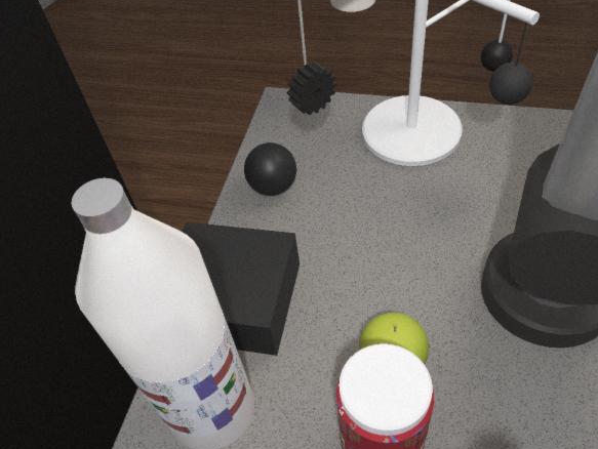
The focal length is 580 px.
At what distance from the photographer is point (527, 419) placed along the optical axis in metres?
0.537

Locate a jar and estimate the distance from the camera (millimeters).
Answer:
[384, 411], 426 millimeters

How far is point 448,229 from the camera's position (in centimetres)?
69.2

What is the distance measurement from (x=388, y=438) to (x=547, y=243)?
21.1cm

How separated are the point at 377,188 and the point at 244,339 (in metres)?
0.276

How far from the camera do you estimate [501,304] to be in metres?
0.583

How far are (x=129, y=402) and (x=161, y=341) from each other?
40.78 inches

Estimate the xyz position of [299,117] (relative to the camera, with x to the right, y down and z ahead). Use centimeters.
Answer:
(0.0, -15.5, 84.9)

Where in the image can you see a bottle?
[160,318]

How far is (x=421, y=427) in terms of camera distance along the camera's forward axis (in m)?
0.435

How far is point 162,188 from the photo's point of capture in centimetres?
210.1

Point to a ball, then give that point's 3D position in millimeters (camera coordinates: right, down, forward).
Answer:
(511, 83), at (214, -142, 591)

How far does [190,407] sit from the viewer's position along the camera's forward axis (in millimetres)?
467

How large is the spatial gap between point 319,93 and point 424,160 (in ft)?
0.663

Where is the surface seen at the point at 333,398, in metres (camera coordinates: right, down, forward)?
(0.035, 0.173, 0.568)

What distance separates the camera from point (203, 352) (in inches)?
16.70

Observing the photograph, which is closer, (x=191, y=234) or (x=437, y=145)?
(x=191, y=234)

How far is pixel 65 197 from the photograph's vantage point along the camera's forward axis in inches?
39.64

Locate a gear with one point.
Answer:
(311,87)
